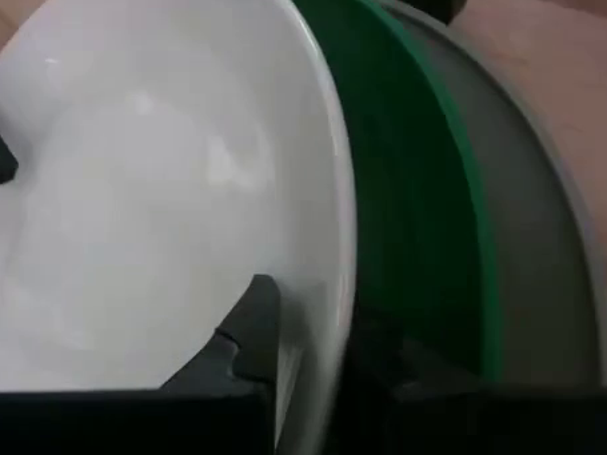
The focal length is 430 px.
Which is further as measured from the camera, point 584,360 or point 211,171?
point 211,171

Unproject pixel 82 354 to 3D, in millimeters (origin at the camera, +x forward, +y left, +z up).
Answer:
(154, 81, -46)

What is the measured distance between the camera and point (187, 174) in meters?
0.145

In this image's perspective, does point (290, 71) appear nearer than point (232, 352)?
No

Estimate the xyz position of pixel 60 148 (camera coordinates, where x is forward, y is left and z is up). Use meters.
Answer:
(0.177, 0.104, 0.034)

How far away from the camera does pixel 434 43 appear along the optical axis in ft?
0.478

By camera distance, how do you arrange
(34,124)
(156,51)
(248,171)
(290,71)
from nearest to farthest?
1. (290,71)
2. (248,171)
3. (156,51)
4. (34,124)

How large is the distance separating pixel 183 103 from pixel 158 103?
0.54 inches

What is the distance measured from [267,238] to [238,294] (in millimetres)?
20

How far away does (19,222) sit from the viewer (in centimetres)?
18.1

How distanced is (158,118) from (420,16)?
9.8cm

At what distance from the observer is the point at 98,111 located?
0.170 meters

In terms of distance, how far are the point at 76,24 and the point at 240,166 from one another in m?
0.101

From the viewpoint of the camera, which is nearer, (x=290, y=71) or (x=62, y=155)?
(x=290, y=71)

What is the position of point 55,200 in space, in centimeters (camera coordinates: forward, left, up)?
(17.5, 10.4, 1.1)

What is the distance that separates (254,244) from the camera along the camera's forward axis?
0.408ft

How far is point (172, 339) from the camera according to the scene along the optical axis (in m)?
0.139

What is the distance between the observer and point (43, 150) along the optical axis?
0.595 feet

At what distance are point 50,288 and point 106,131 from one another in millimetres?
67

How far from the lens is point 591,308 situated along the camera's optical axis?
0.113 m

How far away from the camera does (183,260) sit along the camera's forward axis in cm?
14.2

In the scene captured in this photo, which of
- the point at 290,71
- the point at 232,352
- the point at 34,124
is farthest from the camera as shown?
the point at 34,124

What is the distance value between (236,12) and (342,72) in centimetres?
3.5
